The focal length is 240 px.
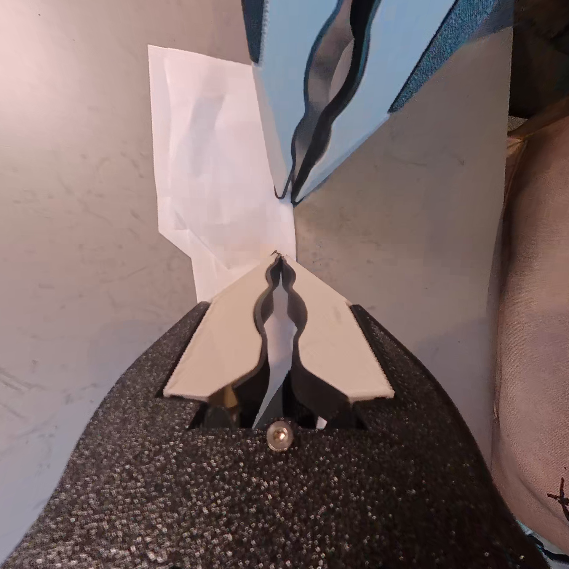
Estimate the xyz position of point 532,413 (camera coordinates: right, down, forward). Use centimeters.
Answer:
(19.1, 9.9, 18.3)

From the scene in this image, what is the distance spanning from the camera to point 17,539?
0.391ft

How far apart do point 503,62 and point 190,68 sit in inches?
10.03

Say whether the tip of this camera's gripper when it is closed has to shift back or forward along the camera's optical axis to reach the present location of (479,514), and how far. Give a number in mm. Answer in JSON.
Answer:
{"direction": "back", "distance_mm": 109}

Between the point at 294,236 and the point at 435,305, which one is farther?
the point at 435,305

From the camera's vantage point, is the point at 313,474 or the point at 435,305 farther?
the point at 435,305

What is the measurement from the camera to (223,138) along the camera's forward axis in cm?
14.3

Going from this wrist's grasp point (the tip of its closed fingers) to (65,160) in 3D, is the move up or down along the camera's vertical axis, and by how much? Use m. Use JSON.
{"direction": "up", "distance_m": 0.049}

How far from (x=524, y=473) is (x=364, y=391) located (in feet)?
0.77

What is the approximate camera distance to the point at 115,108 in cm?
12.7

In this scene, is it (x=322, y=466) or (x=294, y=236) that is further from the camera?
(x=294, y=236)

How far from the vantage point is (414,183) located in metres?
0.18

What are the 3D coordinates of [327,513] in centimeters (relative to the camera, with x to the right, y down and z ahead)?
(0.7, 4.0, 4.2)

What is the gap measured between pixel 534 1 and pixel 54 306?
2164 mm

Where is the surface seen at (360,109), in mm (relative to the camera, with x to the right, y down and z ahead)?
(33, -77, 105)

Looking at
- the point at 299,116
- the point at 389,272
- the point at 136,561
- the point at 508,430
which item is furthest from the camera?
the point at 508,430

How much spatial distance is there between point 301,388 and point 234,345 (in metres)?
0.03

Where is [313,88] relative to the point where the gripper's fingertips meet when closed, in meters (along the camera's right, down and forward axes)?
(0.019, -0.115, 0.005)

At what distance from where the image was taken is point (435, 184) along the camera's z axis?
0.19m

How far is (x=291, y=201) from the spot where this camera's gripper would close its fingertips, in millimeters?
39

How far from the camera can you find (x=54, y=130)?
0.12 m

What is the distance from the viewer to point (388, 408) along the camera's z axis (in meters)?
0.06

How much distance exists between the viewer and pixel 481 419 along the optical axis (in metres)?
0.20

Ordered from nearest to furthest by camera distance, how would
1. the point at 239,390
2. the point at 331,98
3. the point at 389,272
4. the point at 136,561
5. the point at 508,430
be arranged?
the point at 136,561, the point at 239,390, the point at 331,98, the point at 389,272, the point at 508,430

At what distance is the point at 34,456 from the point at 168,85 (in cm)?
20.8

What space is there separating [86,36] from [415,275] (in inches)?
9.56

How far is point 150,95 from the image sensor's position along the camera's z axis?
0.432ft
